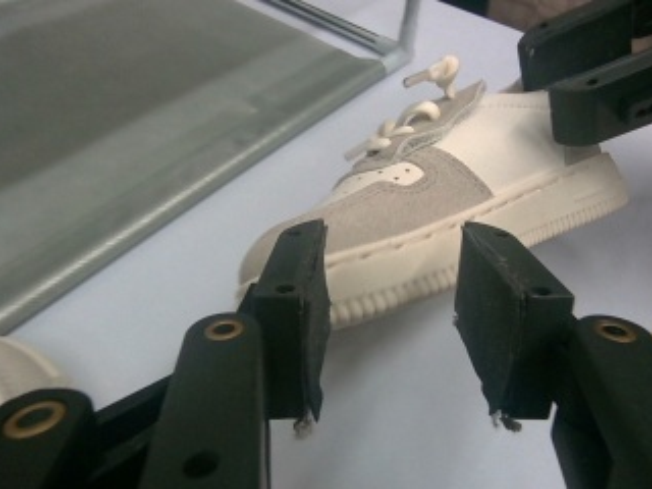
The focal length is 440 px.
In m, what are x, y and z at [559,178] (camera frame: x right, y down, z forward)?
(0.077, -0.022, 0.141)

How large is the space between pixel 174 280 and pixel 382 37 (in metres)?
0.234

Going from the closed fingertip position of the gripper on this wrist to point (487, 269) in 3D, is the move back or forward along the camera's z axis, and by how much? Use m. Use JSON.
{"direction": "back", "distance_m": 0.030}

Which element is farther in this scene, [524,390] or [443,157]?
[443,157]

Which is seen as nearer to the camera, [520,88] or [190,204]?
[520,88]

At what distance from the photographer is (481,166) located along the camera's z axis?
0.452 ft

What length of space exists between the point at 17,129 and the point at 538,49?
0.263 m

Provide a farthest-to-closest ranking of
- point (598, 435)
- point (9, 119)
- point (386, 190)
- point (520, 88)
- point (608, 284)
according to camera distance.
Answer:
point (9, 119) → point (608, 284) → point (520, 88) → point (386, 190) → point (598, 435)

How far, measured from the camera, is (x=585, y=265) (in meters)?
0.202

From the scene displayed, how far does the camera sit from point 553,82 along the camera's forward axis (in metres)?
0.163

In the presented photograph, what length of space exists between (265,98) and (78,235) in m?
0.133

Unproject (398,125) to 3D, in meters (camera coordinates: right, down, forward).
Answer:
(0.026, -0.042, 0.154)

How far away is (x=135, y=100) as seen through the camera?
0.270 m

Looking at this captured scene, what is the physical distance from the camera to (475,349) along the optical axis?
0.090 metres

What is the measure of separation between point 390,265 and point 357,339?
67 millimetres

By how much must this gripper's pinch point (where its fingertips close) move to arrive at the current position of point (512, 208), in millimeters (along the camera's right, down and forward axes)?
(42, -19, 22)

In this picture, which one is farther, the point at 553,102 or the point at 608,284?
the point at 608,284

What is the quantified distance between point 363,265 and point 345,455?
0.079m

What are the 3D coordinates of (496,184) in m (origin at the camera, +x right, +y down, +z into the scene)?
(0.053, -0.019, 0.135)

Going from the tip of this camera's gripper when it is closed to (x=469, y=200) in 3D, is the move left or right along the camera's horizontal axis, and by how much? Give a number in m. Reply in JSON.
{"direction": "right", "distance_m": 0.027}

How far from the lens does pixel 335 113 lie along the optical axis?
0.273 metres

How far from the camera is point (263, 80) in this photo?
11.29 inches

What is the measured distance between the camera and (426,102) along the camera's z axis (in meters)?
0.154

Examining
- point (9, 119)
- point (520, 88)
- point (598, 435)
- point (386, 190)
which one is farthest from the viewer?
point (9, 119)

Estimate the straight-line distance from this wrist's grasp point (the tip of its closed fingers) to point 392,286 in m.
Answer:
0.007

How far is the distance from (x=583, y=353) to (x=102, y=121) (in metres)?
0.268

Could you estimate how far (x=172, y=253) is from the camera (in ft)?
0.667
